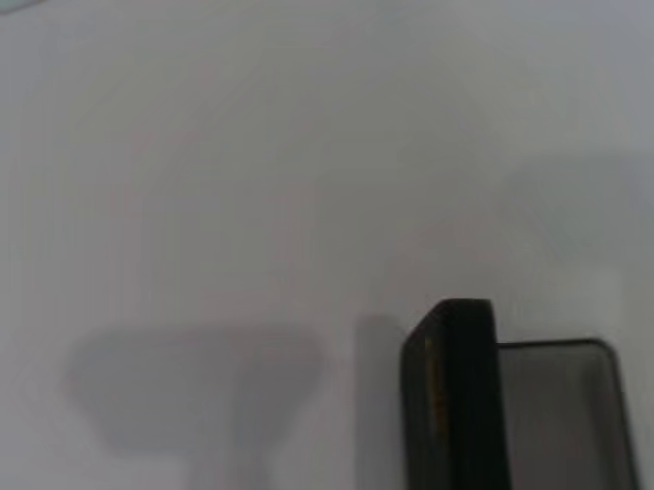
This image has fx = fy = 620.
What distance is the spot at pixel [607, 133] from the camera at? A rough figure will do. Tell me briefly.
Answer:
Roughly 13 in from the viewpoint.
Checking: how far is the spot at pixel [607, 133] from the spot at pixel [452, 80]? A rough figure will do. Tell me briefly.
Answer:
Best guess: 3 in.
Which is nearest the camera out of the spot at pixel [236, 383] and the spot at pixel [452, 80]? Tell me briefly.
Answer:
Looks like the spot at pixel [236, 383].
What's the distance to the spot at pixel [102, 203] from the camera position? A rough figure will do. Answer in a sentence.
Answer:
It's roughly 13 in from the lens.
Check: the spot at pixel [286, 156] nearer than 6 in to camera? Reply YES or NO.
Answer:
NO
Give me the range from the camera to the spot at pixel [493, 180]. A rough figure will do. Answer in a sentence.
Answer:
That's 13 in.
What's the distance to the spot at pixel [364, 265] from the camera position? A rough figure will do. Tell me briefly.
Answer:
Around 12 in.
